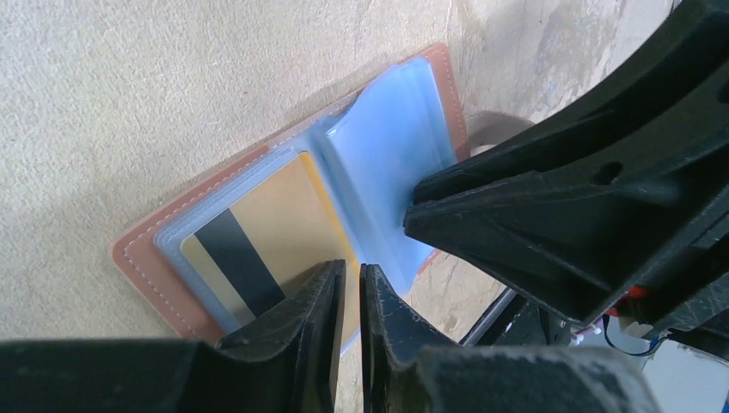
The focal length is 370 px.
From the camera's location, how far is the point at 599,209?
121mm

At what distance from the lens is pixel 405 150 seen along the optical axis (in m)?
0.168

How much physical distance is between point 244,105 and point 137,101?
0.031 m

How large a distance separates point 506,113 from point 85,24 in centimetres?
20.8

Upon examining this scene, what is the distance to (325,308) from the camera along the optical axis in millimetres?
103

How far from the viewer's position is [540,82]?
0.247 meters

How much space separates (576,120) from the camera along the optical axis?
135mm

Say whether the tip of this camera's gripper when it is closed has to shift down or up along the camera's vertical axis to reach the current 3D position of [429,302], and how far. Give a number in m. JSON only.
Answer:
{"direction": "down", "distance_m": 0.031}

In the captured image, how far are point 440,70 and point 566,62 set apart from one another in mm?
141

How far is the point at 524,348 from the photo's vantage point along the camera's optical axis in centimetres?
3.4

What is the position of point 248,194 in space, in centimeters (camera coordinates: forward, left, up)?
(12.4, 4.1, 0.5)

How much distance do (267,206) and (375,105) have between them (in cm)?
6.0

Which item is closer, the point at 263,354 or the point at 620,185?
the point at 263,354

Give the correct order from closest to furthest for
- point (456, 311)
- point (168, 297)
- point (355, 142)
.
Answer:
1. point (168, 297)
2. point (355, 142)
3. point (456, 311)

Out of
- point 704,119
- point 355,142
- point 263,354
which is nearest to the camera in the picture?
point 263,354

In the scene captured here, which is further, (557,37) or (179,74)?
(557,37)

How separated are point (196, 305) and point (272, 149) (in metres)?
0.059

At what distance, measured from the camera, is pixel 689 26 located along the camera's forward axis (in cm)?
11.1

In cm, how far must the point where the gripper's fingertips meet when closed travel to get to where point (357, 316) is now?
3.3

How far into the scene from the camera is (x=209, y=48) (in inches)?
4.42

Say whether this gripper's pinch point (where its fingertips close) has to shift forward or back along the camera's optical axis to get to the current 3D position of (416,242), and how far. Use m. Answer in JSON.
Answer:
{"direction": "forward", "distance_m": 0.039}

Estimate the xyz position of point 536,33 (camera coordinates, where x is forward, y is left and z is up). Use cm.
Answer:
(23.0, -10.4, 11.1)

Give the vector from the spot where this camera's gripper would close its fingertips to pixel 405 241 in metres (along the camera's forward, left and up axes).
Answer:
(0.033, -0.025, 0.009)

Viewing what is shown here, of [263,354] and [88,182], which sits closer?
[263,354]

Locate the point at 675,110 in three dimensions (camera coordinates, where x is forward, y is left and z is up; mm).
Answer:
(99, -83, 27)

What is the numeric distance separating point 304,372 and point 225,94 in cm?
9.0

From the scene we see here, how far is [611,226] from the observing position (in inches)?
4.88
